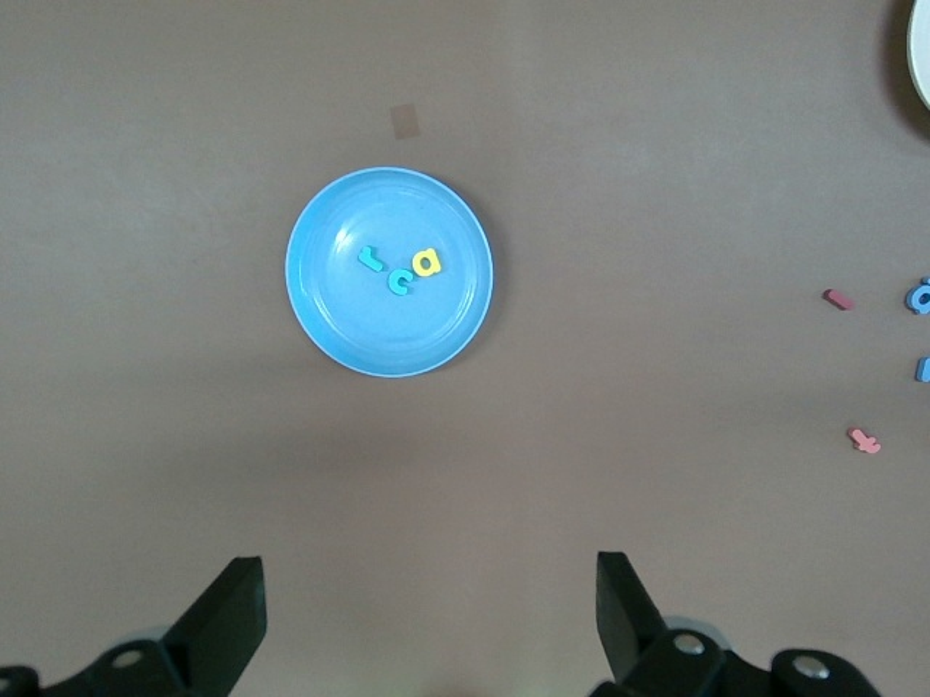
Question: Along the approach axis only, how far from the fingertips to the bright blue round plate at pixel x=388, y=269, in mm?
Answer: It's 397 mm.

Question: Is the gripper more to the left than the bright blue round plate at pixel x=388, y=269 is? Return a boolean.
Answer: false

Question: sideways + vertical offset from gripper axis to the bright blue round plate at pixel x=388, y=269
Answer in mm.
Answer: It's 69 mm to the left and 111 mm up in the gripper's frame.

